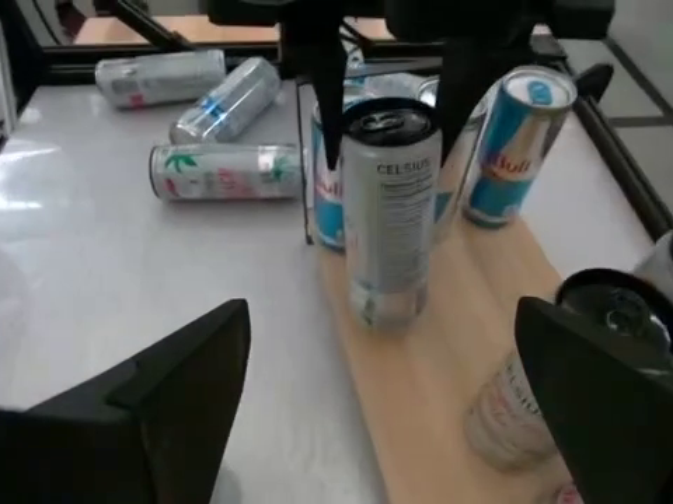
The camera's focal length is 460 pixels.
Question: How far off is point [279, 398] from point [42, 178], in metres? Use a full sentence.
Answer: The straight-line distance between point [42, 178] and point [279, 398] is 0.379 m.

Question: How far off is point [209, 420] from point [188, 168], in metres? Use a full sentence.
Answer: The straight-line distance between point [188, 168] and point [209, 420] is 0.406 m.

Question: How far off is point [492, 140] from point [60, 254], in metres? Use a full sentence.
Answer: The straight-line distance between point [60, 254] and point [492, 140] is 0.415 m.

Question: i need the depth for point [279, 398]
Answer in metres. Use a full sentence.
Answer: The distance between the lens and point [279, 398] is 0.369 m.

Question: the depth at point [42, 178], in metres? Use a full sentence.
Answer: The z-distance from the camera to point [42, 178] is 0.514 m.

Question: Range to point [466, 77], in metres? Use a full sentence.
Answer: Judging by eye, point [466, 77] is 0.234 m from the camera.

